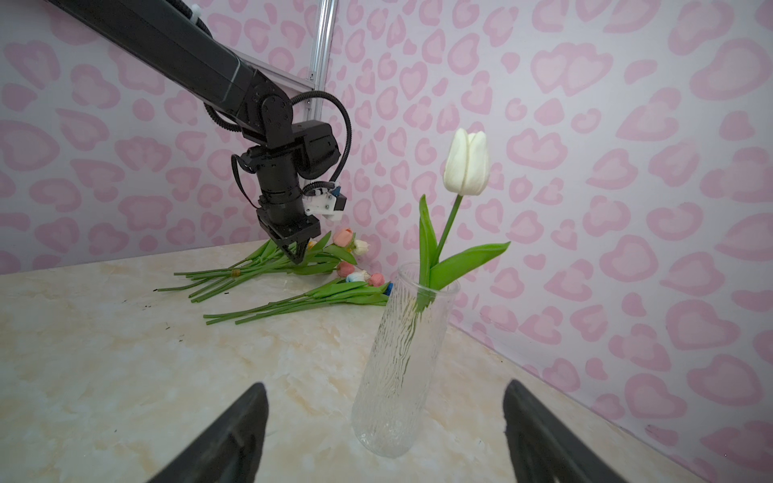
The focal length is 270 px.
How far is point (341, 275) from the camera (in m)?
0.603
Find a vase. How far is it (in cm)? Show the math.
Pixel: (393, 391)
Edges: (371, 350), (433, 370)
Size in the image = √((433 − 371)² + (370 − 350)²) = 65 px
Physical size ≈ 7.0 cm
Distance = focal length × physical size / size in the image = 270 × 7.0 / 65 = 29.1 cm
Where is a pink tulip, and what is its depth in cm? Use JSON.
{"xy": [344, 235], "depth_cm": 58.7}
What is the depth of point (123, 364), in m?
0.325
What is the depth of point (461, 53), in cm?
56.1
